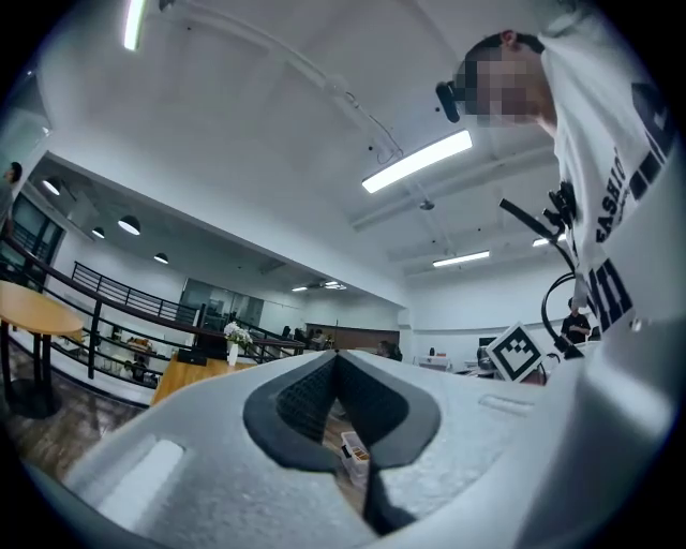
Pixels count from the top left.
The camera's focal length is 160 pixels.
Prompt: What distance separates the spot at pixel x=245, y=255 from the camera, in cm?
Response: Around 589.8 cm.

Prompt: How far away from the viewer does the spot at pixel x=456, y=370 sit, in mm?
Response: Around 3361 mm.

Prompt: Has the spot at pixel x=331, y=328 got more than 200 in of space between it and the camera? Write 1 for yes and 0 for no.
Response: 1

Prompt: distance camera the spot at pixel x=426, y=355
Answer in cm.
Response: Around 404.7 cm.

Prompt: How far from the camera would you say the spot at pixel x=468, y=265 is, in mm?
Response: Around 3857 mm.

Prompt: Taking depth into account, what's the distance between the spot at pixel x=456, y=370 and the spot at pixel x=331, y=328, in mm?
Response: Around 4713 mm.

